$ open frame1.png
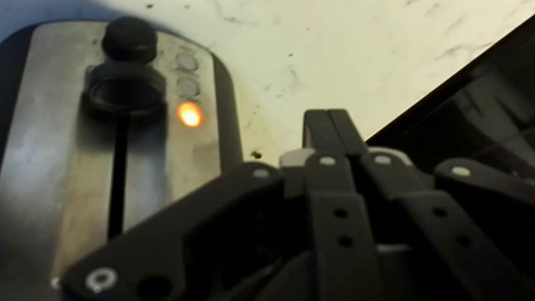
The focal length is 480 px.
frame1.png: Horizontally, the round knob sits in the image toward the left.
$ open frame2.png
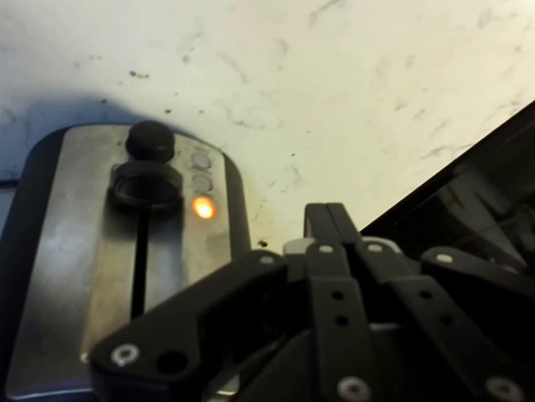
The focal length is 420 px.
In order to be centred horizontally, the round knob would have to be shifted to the right.
